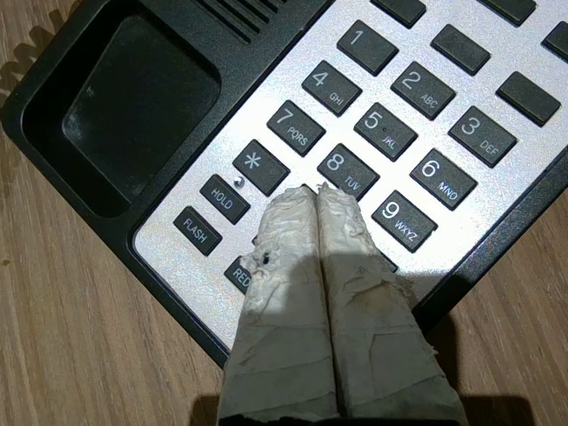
Estimate the distance between the camera and the spot at pixel (130, 211). Reply in plain English.
Answer: The distance from the camera to the spot at pixel (130, 211) comes out to 14.0 centimetres.
What margin of depth does the spot at pixel (132, 313) have over the keys at (385, 130)? Reply in plain English.
Answer: The spot at pixel (132, 313) is more remote from the camera than the keys at (385, 130) by 4.3 centimetres.
Guess how far the spot at pixel (54, 133) is from the lens. Reply in plain English.
Answer: The spot at pixel (54, 133) sits 16.0 centimetres from the camera.
I'd like the distance from the camera to the spot at pixel (71, 140). Reply in plain English.
Answer: Seen from the camera, the spot at pixel (71, 140) lies at a depth of 16.3 centimetres.
What's the spatial distance between the spot at pixel (132, 313) and the keys at (385, 130)? Reply in plain English.
Answer: From the spot at pixel (132, 313) to the keys at (385, 130) it is 11.2 centimetres.
If you measured from the camera, would the spot at pixel (342, 196) or the spot at pixel (236, 182) be closer? Reply in plain English.
Answer: In this photo, of the spot at pixel (342, 196) and the spot at pixel (236, 182), the one closer to the camera is the spot at pixel (342, 196).
So is the spot at pixel (274, 109) further from the camera than 9 centimetres, would you say? Write 1 for yes and 0 for no.
Answer: 1
